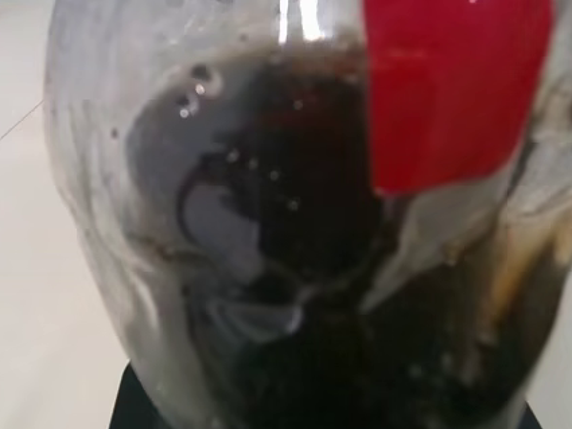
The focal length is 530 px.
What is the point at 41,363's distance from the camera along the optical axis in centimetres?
19.5

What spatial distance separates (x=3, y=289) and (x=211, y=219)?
0.17 metres

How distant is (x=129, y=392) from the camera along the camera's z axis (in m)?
0.07

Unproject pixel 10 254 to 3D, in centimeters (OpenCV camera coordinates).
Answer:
(-13.4, 2.0, 25.0)

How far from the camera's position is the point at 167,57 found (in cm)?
16.2

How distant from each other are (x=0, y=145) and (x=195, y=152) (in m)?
0.29

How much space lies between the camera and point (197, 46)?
0.16m

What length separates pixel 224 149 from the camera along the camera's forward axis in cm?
11.1

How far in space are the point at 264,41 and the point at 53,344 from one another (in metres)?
0.14

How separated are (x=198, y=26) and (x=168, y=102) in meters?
0.04

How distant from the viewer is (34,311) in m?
0.22

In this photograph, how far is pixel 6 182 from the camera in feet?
1.01

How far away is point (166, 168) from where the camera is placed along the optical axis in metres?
0.12

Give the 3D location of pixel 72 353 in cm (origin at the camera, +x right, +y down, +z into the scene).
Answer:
(-8.1, 5.3, 19.7)

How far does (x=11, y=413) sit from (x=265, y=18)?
156 millimetres

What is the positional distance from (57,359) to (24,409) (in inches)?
0.84

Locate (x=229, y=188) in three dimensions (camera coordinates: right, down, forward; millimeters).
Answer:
(-11, -5, 107)

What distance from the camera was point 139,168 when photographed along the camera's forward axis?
127 millimetres
